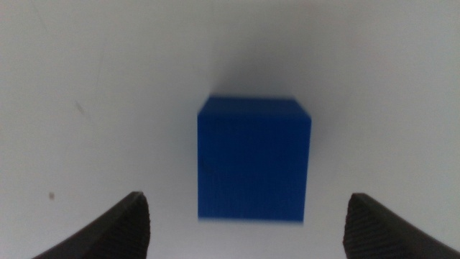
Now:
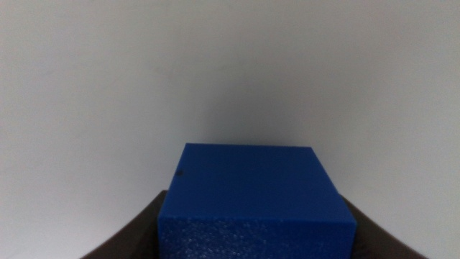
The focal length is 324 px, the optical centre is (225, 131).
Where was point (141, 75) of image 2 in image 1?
[186, 81]
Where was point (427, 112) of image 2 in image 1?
[401, 117]
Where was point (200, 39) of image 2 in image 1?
[231, 56]
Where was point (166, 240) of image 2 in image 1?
on the gripper
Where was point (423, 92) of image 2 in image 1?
[398, 101]
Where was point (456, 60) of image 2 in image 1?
[422, 77]
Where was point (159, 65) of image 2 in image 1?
[200, 73]
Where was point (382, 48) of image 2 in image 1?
[365, 67]
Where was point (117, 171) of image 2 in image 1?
[161, 155]
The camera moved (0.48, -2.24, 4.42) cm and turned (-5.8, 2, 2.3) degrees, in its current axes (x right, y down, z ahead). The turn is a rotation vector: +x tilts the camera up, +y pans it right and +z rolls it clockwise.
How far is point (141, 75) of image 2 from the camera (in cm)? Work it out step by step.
Match in image 1: (186, 81)
Lens distortion: small
With the camera's turn undone = (186, 81) rotated by (5.8, -2, -2.3) degrees = (171, 48)
Shift in x = 171 − 141 = 30 px
Pixels from centre = 171 − 225 = -54 px
Depth = (focal length × move right − pixels from centre × move ahead) / shift = (324 × 0.48 − (-54) × 4.42) / 30 = (155.52 − (-238.68)) / 30 = 394.2 / 30 = 13.1 cm
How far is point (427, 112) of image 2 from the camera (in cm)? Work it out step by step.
Match in image 1: (401, 117)
Lens distortion: small
With the camera's turn undone = (401, 117) rotated by (5.8, -2, -2.3) degrees = (387, 78)
Shift in x = 387 − 427 = -40 px
Pixels from centre = 387 − 225 = 162 px
Depth = (focal length × move right − pixels from centre × move ahead) / shift = (324 × 0.48 − 162 × 4.42) / (-40) = (155.52 − 716.04) / (-40) = -560.52 / (-40) = 14.0 cm
